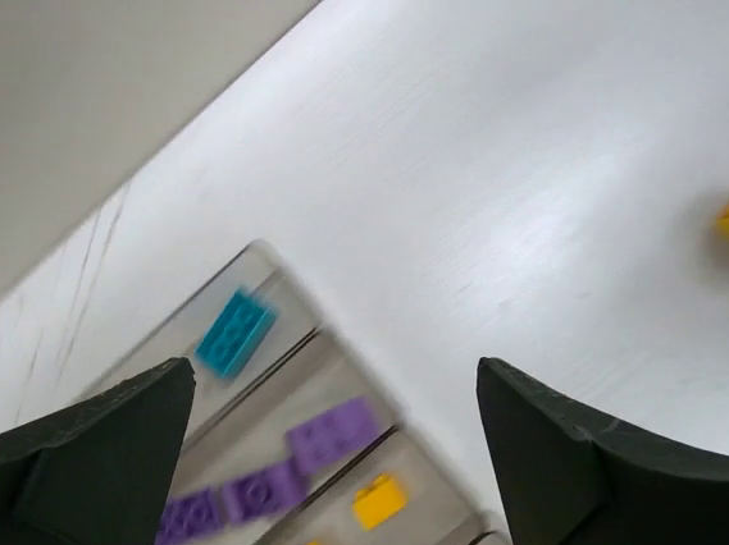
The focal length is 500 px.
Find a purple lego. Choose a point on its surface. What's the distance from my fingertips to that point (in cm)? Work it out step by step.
Where the fingertips would meet: at (331, 368), depth ≈ 14.9 cm
Purple lego: at (345, 429), depth ≈ 32.9 cm
Forward = object depth - fingertip depth = 32.9 - 14.9 = 18.0 cm
Right of the fingertips ≈ 0.2 cm
Down from the fingertips ≈ 5.9 cm
Straight-line distance = sqrt(forward^2 + right^2 + down^2) = sqrt(18.0^2 + 0.2^2 + 5.9^2) = 18.9 cm
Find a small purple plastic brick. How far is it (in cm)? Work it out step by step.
Position in the image: (191, 517)
Edges: (177, 499), (190, 539)
Span in pixels = sqrt((190 - 177)^2 + (539 - 499)^2) = 42 px
True span ≈ 3.0 cm
Depth = focal length * true span / span in pixels = 500 * 3.0 / 42 = 35.7 cm
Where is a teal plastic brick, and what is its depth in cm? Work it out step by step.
Position in the image: (226, 348)
Edges: (211, 370), (259, 300)
Span in pixels = sqrt((259 - 211)^2 + (370 - 300)^2) = 85 px
True span ≈ 6.4 cm
Depth = focal length * true span / span in pixels = 500 * 6.4 / 85 = 37.6 cm
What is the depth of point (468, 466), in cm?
35.0
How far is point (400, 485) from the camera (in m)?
0.356
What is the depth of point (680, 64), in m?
0.363
